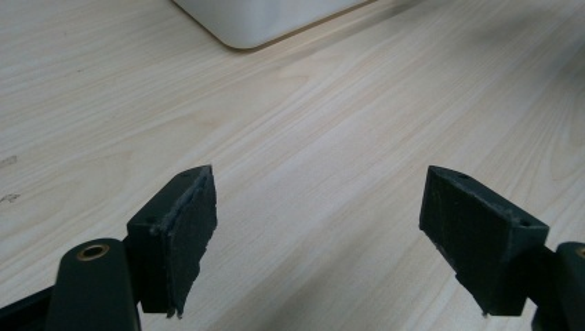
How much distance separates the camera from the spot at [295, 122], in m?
0.200
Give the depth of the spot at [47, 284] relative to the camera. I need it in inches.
5.3
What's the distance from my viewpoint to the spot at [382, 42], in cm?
26.1
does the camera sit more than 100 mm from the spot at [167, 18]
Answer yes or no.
Yes.
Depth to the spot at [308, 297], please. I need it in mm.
139
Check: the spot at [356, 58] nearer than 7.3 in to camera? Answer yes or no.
No.
